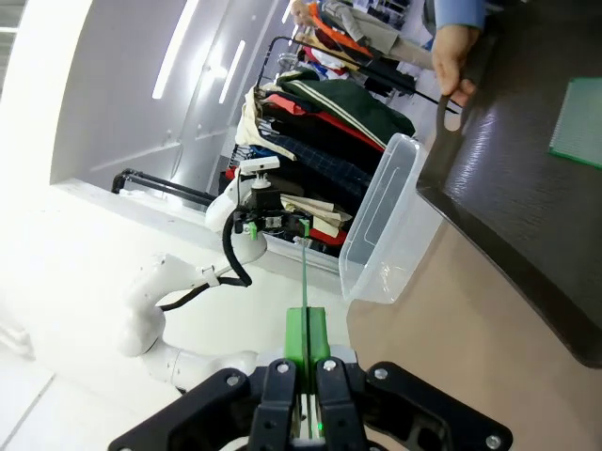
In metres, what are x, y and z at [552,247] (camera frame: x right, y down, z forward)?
(0.212, 0.012, 0.230)

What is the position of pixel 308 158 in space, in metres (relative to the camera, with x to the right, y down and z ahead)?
(0.039, -0.392, 1.750)

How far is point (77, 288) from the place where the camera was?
1989mm

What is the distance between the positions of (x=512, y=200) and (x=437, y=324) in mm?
253

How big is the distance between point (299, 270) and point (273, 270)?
0.616ft

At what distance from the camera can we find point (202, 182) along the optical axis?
5814mm

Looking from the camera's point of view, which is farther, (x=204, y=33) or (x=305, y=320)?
(x=204, y=33)

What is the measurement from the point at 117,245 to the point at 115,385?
1.354 metres

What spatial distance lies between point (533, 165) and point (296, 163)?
1603 mm

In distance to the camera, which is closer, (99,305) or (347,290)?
(347,290)

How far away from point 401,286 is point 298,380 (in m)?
0.561

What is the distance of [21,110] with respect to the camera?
1569mm

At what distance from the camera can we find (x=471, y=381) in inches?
13.91

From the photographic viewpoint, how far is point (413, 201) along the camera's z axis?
53.9cm

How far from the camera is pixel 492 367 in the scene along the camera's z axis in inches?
12.96

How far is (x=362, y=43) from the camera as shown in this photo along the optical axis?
269.4 cm

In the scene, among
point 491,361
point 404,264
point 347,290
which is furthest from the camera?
point 347,290

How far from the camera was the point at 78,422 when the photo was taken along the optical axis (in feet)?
6.884

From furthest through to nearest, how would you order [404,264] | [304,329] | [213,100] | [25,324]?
1. [213,100]
2. [25,324]
3. [404,264]
4. [304,329]

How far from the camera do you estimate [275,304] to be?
199.3cm

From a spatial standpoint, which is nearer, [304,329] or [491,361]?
[304,329]

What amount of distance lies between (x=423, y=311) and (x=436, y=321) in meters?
0.049

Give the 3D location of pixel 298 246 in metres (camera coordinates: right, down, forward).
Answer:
(-0.020, 0.097, 2.385)
